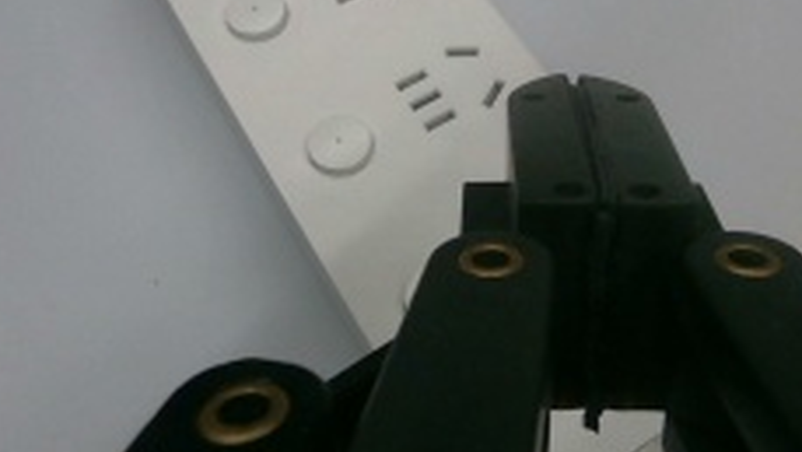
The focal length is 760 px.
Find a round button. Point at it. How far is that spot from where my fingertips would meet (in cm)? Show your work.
Where the fingertips would meet: at (586, 189), depth: about 11.2 cm
Round button: at (341, 141), depth: about 17.0 cm
Ahead = object depth - fingertip depth = 17.0 - 11.2 = 5.8 cm
Right of the fingertips: about -4.9 cm
Down from the fingertips: about -1.0 cm
Total distance = sqrt(ahead^2 + right^2 + down^2) = sqrt(5.8^2 + (-4.9)^2 + (-1.0)^2) = 7.7 cm
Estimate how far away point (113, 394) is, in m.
0.174
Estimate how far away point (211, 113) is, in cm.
20.8
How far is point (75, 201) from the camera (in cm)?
19.4
